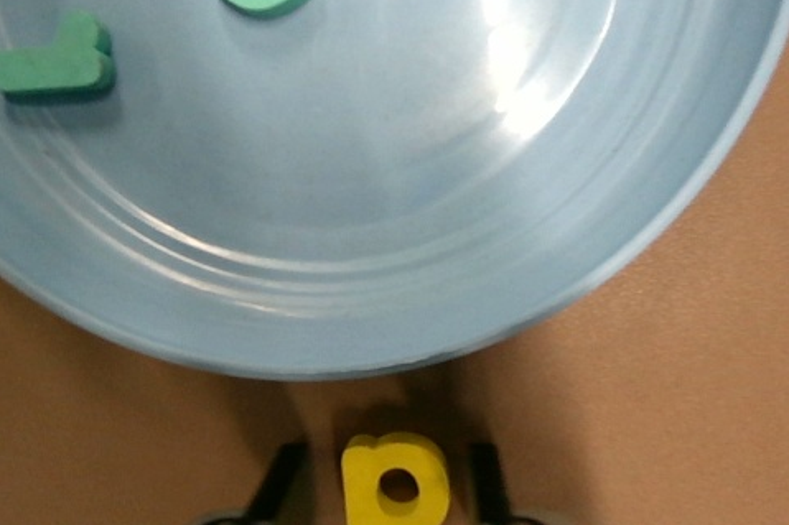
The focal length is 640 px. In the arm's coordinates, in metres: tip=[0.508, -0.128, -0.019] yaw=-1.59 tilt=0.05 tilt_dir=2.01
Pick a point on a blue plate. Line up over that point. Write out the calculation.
Blue plate: at (359, 183)
Spot straight below the gripper: (385, 480)
Error right in the image ≈ -0.002 m
Error up in the image ≈ 0.077 m
Image right, in the arm's axes = (cos(yaw), sin(yaw)) = (cos(-1.59), sin(-1.59)) = (-0.019, -1.000)
Image up, in the arm's axes = (-sin(yaw), cos(yaw)) = (1.000, -0.019)
Move = error right × image right + error up × image up = -0.002 × (-0.019, -1.000) + 0.077 × (1.000, -0.019) = (0.077, 0.001) m
Target = tip + move = (0.508, -0.128) + (0.077, 0.001) = (0.585, -0.127) m
Length of the move = √(0.077² + 0.001²) = 0.077 m
Lined up to begin with (within 0.02 m)? 0.077 ≥ 0.02, so no
